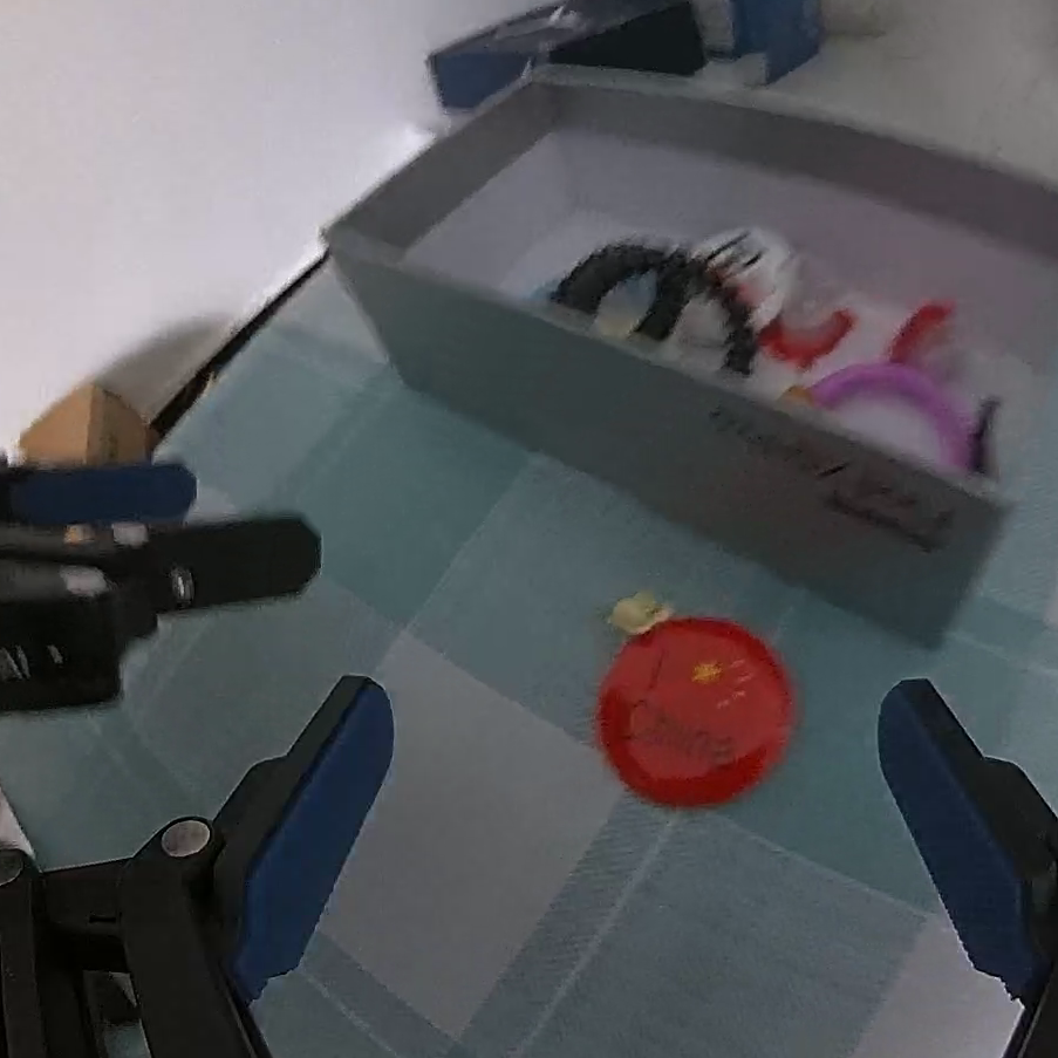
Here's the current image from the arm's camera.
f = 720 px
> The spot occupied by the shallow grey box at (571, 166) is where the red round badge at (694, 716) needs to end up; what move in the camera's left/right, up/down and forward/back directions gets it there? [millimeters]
35 to the left, then 158 up, then 94 forward
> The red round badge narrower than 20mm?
No.
